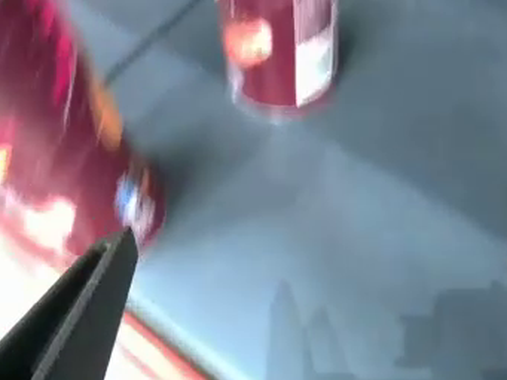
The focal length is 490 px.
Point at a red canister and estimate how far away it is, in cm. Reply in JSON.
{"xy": [280, 31], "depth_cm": 23.4}
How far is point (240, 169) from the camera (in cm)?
27.1
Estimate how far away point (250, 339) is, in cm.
23.0
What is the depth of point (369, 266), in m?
0.243
